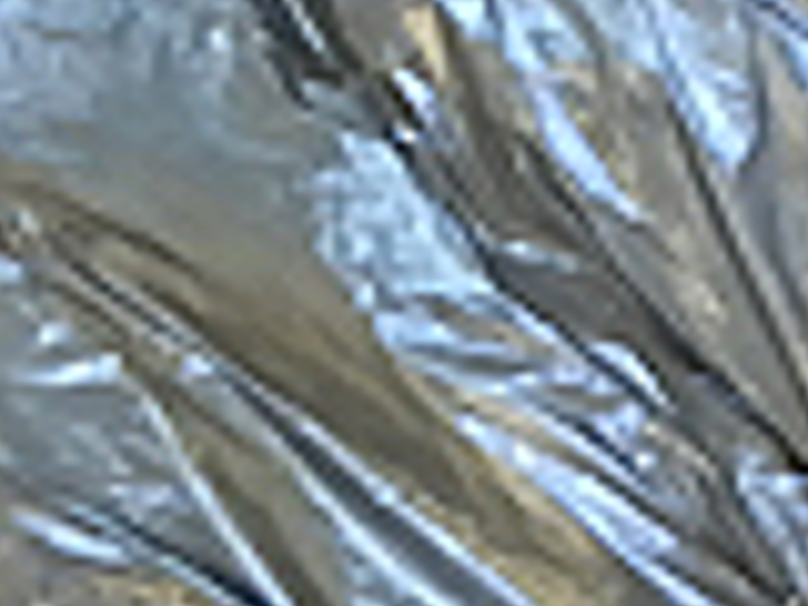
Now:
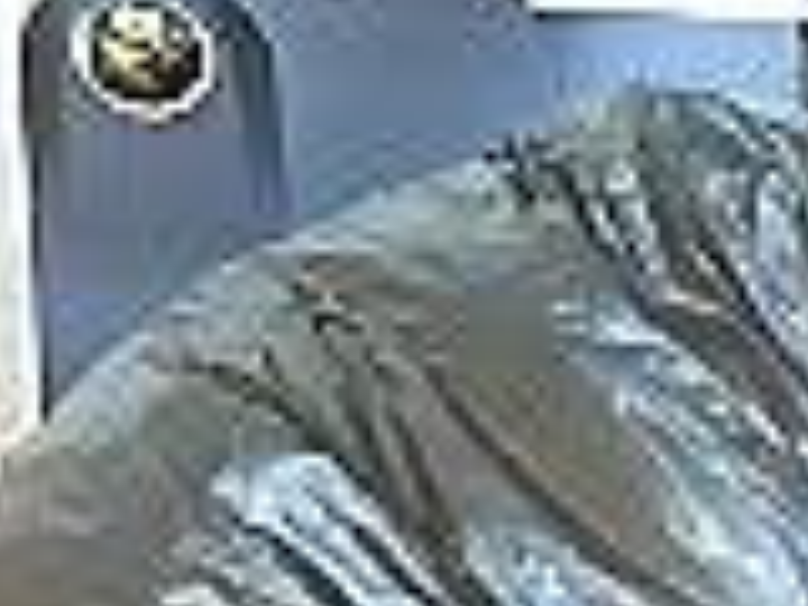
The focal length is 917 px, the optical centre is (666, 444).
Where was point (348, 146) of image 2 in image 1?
out of view
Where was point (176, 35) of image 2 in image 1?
out of view
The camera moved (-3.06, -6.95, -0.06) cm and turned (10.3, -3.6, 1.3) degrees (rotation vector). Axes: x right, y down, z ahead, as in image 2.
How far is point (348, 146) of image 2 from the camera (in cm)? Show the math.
Match in image 1: out of view, so can't triangulate
Estimated depth ≈ 44.5 cm
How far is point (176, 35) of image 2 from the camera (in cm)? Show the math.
Match in image 1: out of view, so can't triangulate
Estimated depth ≈ 42.1 cm
